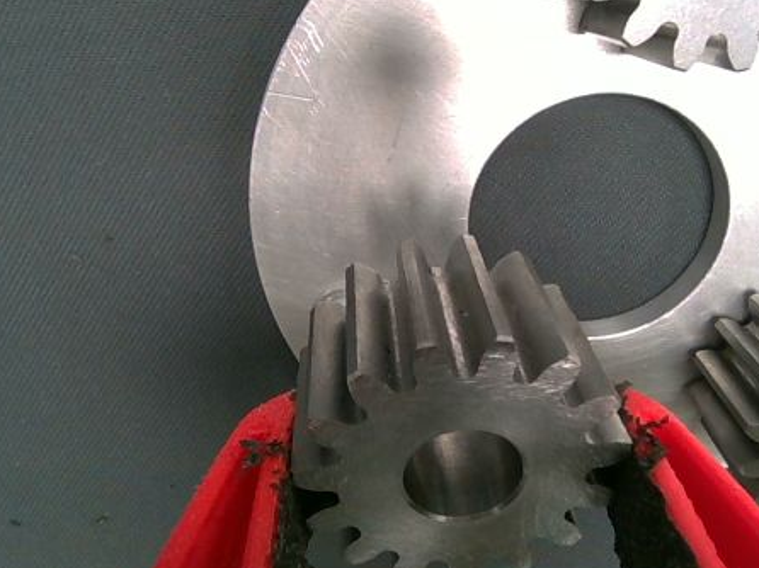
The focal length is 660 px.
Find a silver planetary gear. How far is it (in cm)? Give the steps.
Pixel: (458, 402)
Edges: (294, 477), (591, 353)
Apparent size = √((591 - 294)² + (477 - 353)²) = 322 px
Actual size ≈ 4.0 cm
Depth = focal length · actual size / apparent size = 660 · 4.0 / 322 = 8.2 cm
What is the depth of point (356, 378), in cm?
7.5
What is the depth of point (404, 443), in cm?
7.9
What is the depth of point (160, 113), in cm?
13.0
